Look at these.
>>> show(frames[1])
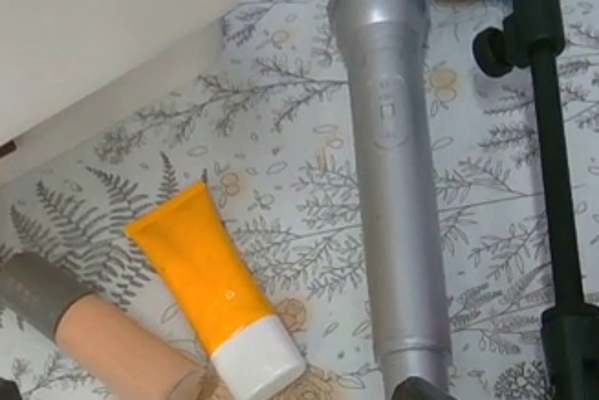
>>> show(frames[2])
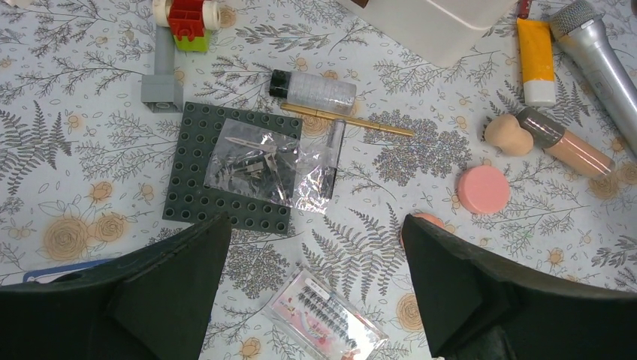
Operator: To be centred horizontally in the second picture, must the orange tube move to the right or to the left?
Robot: left
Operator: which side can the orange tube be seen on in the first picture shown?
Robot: left
